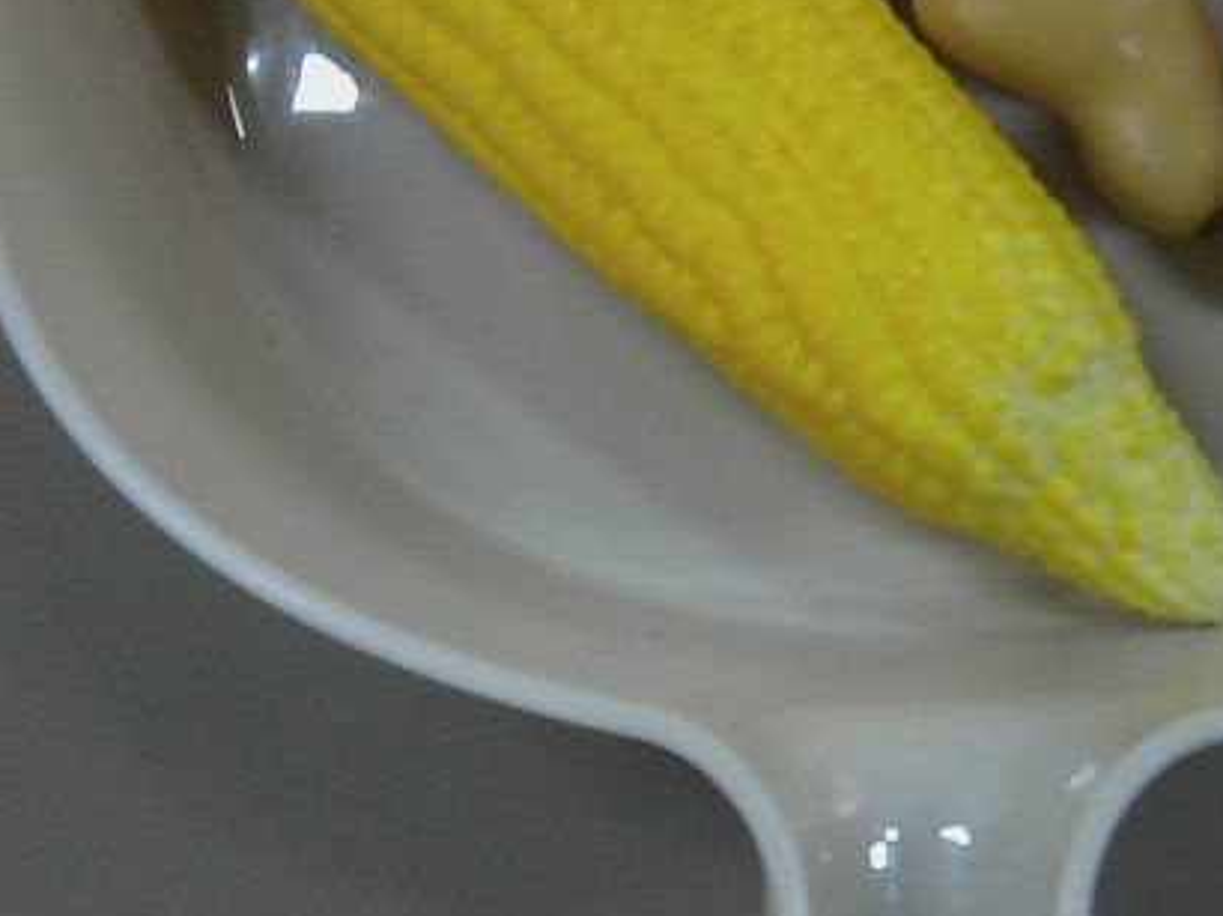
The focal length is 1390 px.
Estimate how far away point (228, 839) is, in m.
0.202
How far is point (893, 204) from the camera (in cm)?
16.6
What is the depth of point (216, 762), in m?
0.202
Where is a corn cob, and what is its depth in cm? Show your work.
Position in the image: (612, 16)
Opposite edges: (623, 292), (886, 3)
Size in the image = √((886 - 623)² + (292 - 3)²) = 391 px
True size ≈ 4.9 cm
Depth = focal length × true size / size in the image = 1390 × 4.9 / 391 = 17.4 cm
